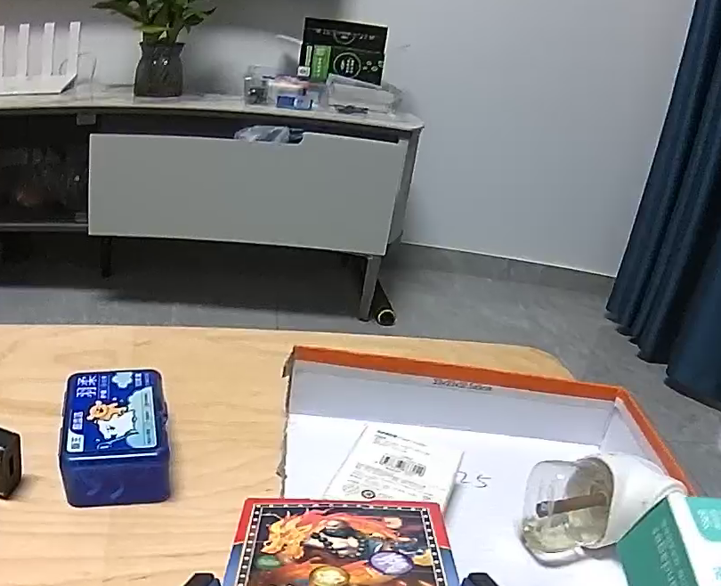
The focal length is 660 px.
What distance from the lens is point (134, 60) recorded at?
4.865 ft

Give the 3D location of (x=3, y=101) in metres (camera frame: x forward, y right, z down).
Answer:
(1.233, -0.740, -0.445)

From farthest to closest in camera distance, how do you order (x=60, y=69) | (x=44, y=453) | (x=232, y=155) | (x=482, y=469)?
1. (x=60, y=69)
2. (x=232, y=155)
3. (x=482, y=469)
4. (x=44, y=453)

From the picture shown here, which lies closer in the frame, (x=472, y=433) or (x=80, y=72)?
(x=472, y=433)

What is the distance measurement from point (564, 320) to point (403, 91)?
725mm

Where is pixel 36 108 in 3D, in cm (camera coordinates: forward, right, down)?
(119.5, -63.7, -40.1)

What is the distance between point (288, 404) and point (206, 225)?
920 mm

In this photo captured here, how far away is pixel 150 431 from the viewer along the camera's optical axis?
331 mm

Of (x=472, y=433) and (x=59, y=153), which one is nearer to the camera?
(x=472, y=433)

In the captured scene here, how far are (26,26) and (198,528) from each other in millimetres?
1496

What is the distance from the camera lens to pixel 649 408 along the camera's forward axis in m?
1.36

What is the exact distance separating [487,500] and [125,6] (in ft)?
4.23

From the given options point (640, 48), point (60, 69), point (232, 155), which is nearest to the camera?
point (232, 155)

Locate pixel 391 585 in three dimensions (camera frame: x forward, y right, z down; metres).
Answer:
(0.123, 0.006, 0.058)

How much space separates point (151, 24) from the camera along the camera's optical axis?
127.0 cm

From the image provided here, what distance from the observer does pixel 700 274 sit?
1.50 meters

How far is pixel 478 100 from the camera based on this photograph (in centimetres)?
165.9

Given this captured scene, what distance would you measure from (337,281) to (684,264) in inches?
33.69

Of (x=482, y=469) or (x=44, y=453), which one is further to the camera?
(x=482, y=469)

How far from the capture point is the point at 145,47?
4.304 ft

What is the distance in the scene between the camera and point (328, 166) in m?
1.26

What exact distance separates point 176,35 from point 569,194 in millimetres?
1106

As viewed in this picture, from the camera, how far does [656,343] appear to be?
5.172ft
